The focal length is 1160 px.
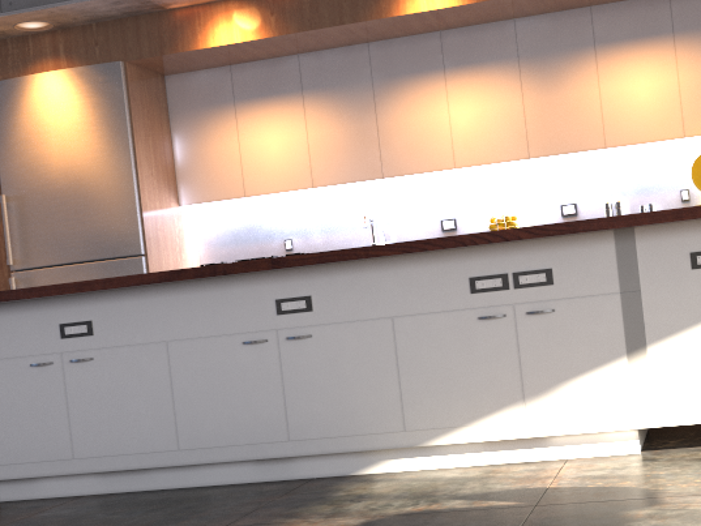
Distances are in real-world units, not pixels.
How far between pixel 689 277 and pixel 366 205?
144 inches

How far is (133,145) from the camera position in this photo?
24.7 ft

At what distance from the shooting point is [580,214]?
747cm

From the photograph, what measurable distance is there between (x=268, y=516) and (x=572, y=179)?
4020 millimetres

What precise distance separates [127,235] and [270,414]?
9.31ft

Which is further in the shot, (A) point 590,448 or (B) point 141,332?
(B) point 141,332

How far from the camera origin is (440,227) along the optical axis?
7.74 meters

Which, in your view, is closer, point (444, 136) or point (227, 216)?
point (444, 136)

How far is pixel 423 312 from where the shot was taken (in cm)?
481

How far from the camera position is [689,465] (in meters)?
4.17

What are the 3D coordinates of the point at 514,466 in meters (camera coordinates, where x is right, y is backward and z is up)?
(0.67, -4.65, -0.83)

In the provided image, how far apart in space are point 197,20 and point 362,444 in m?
3.56

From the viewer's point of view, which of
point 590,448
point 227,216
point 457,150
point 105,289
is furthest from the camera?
point 227,216

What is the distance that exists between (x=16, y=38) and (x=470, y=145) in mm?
3045

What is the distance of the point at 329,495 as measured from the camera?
4479mm

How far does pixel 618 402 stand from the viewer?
15.0 ft

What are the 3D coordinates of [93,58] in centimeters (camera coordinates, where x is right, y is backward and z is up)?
(-164, -762, 131)

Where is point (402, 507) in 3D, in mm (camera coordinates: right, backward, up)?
(184, -4023, -857)

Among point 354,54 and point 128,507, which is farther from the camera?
point 354,54

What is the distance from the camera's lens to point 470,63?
293 inches

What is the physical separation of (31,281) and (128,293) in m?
2.71

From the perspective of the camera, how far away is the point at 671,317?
14.8 feet

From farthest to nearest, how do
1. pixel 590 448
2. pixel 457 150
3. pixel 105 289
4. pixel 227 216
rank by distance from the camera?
pixel 227 216 > pixel 457 150 > pixel 105 289 > pixel 590 448
